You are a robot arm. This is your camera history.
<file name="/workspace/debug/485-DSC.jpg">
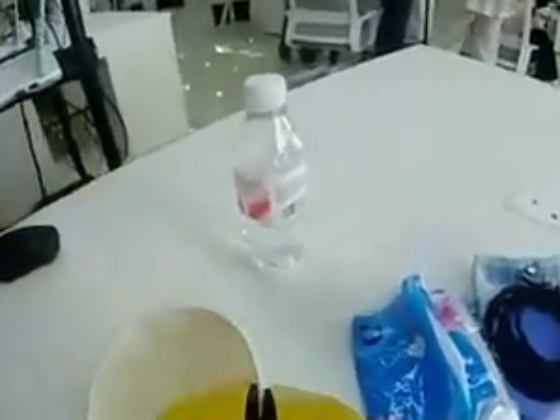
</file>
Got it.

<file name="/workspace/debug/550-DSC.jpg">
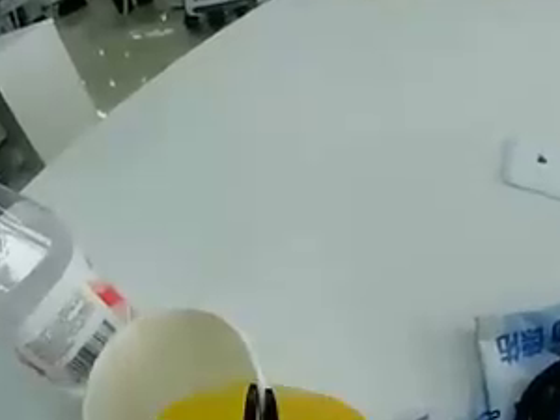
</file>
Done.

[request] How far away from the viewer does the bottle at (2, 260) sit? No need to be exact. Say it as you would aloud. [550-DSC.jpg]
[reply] eleven centimetres
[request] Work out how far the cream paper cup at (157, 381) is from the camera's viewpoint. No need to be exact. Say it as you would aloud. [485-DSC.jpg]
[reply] fourteen centimetres
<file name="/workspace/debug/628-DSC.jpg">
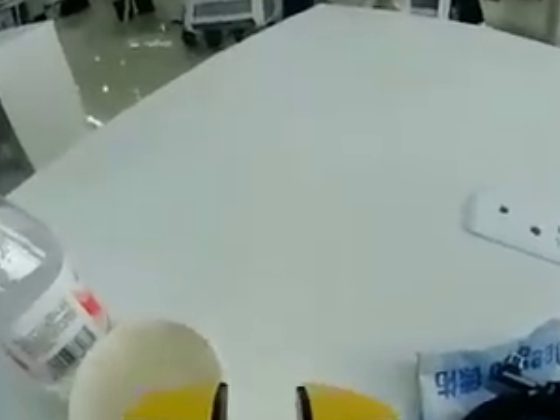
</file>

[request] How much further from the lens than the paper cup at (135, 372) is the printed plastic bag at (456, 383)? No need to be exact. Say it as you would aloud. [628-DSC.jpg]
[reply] four centimetres
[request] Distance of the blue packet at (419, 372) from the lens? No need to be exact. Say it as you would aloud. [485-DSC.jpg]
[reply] twenty-five centimetres
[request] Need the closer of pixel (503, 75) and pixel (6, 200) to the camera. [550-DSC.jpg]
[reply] pixel (6, 200)
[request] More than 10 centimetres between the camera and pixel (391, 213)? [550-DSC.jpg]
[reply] yes
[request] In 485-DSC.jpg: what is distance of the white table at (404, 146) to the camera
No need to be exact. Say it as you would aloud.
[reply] fifty-four centimetres
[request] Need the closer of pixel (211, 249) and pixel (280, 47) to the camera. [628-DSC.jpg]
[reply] pixel (211, 249)
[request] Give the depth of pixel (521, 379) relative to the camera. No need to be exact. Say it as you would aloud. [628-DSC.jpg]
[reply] seventeen centimetres
